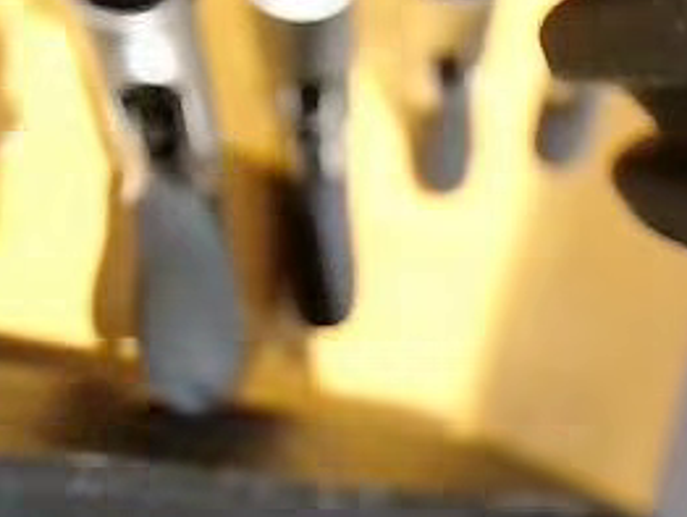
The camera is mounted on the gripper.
Depth to the spot at pixel x=53, y=366, please. Use a full sentence.
The camera's distance to the spot at pixel x=53, y=366 comes out to 13.8 cm.
How far does the spot at pixel x=211, y=402 lie from the point of view of this shot? Use a full sentence.
The scene depth at the spot at pixel x=211, y=402 is 13.2 cm.
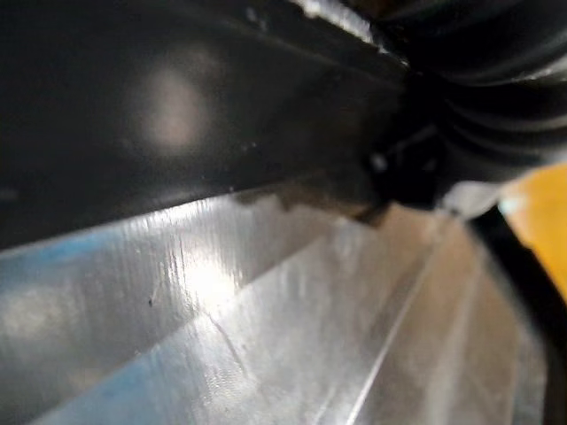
Depth to the spot at pixel x=85, y=65, please. Use a full sentence.
The camera's distance to the spot at pixel x=85, y=65 comes out to 3.7 cm.
How far does the spot at pixel x=121, y=321 lie from the point of view of this shot? Use a full sentence.
The scene depth at the spot at pixel x=121, y=321 is 6.4 cm.
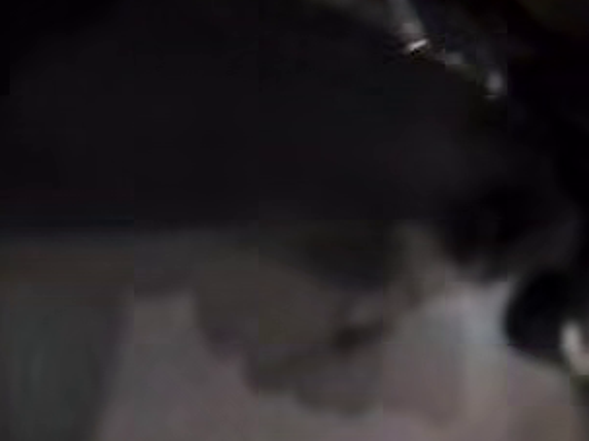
Depth to the spot at pixel x=65, y=168, please. Use a full sentence.
The camera's distance to the spot at pixel x=65, y=168 comes out to 7.8 cm.
How far does the spot at pixel x=138, y=405 lie from the point of view of this shot? Use a full sentence.
The scene depth at the spot at pixel x=138, y=405 is 7.6 cm.
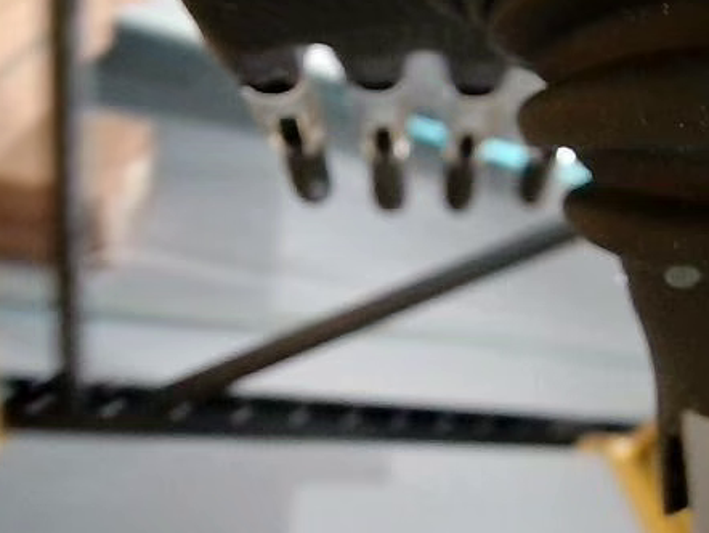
Depth to the spot at pixel x=265, y=81, please. Use a full sentence.
The camera's distance to the spot at pixel x=265, y=81 comes out to 15.8 cm.
How far does the spot at pixel x=685, y=272 lie from the point of view of this shot? Use a full sentence.
The scene depth at the spot at pixel x=685, y=272 is 8.4 cm.
